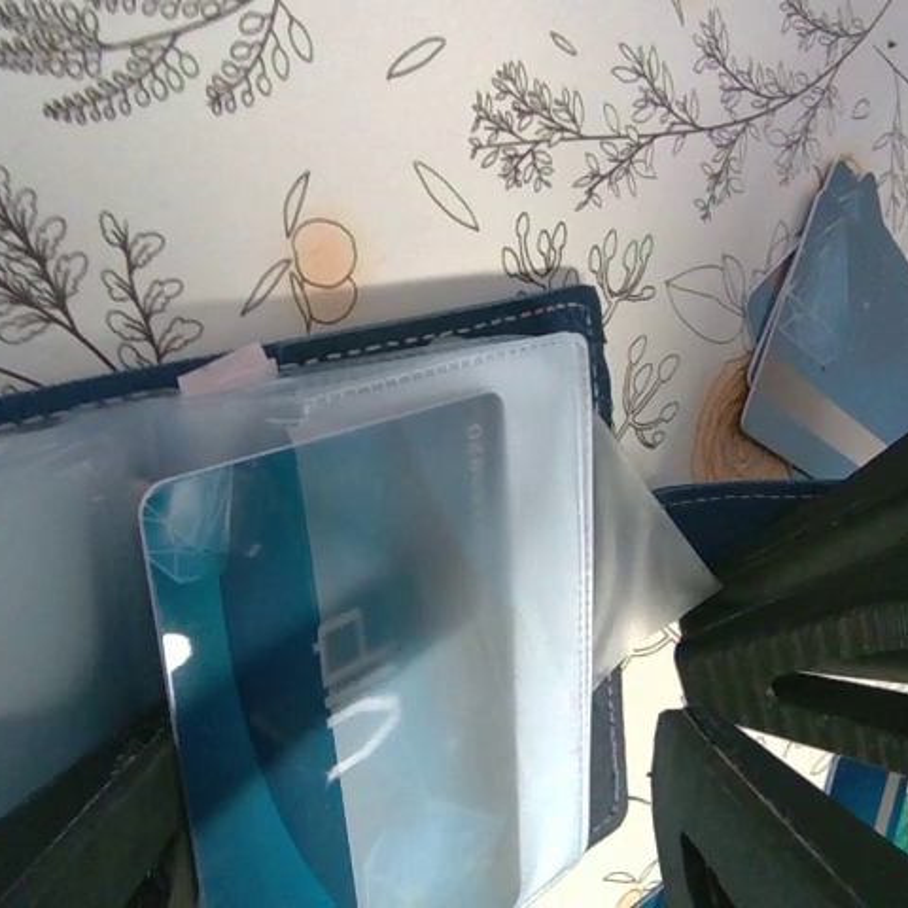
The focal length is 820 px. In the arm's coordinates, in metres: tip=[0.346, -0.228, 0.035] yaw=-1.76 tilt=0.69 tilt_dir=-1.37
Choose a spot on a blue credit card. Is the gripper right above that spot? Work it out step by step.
Blue credit card: pixel (352, 767)
Going straight down, the gripper lands at: (388, 714)
Gap right in the image ≈ -0.005 m
Gap up in the image ≈ -0.004 m
Image right, in the arm's axes = (cos(yaw), sin(yaw)) = (cos(-1.76), sin(-1.76)) = (-0.188, -0.982)
Image up, in the arm's axes = (-sin(yaw), cos(yaw)) = (0.982, -0.188)
Move = gap right · image right + gap up · image up = -0.005 · (-0.188, -0.982) + (-0.004) · (0.982, -0.188) = (-0.003, 0.006) m
Goal = tip + move = (0.346, -0.228) + (-0.003, 0.006) = (0.343, -0.222) m
Distance to move = √((-0.003)² + 0.006²) = 0.007 m
Lined up (within 0.02 m)? 0.007 < 0.02, so yes
